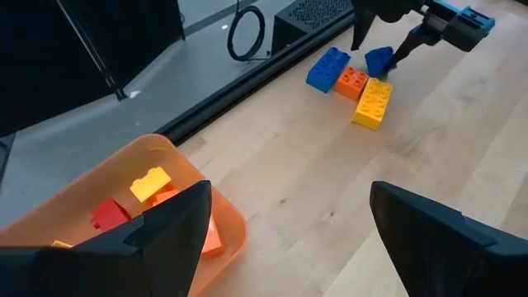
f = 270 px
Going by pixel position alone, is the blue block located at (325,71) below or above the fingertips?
In the picture, the blue block located at (325,71) is above the fingertips.

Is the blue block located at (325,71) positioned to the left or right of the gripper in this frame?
Confirmed: right.

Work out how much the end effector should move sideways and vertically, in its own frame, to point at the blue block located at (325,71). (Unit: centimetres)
To center the blue block located at (325,71) on the tool axis, the gripper moves 6.5 centimetres right and 3.5 centimetres up.

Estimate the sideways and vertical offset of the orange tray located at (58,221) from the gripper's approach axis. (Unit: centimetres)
The gripper should go 17.4 centimetres left and 6.8 centimetres down.

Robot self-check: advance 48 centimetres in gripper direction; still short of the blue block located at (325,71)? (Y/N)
N

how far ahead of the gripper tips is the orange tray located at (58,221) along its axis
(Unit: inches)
Looks like 3.1 inches.

